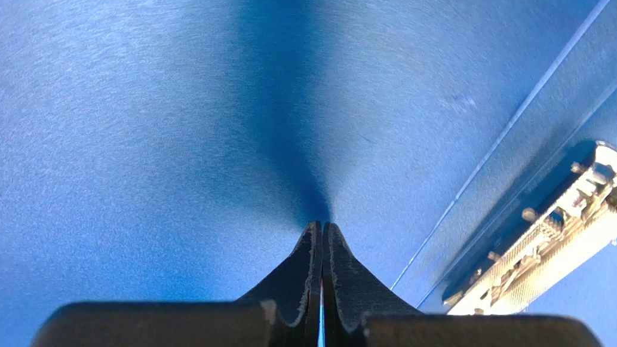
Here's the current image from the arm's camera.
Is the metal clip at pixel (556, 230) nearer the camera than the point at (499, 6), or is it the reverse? point at (499, 6)
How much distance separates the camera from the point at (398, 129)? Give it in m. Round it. 0.14
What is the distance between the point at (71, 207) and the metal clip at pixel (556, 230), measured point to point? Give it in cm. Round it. 20
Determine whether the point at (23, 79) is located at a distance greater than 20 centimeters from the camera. nope
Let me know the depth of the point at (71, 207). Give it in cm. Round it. 15
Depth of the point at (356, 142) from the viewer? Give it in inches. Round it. 5
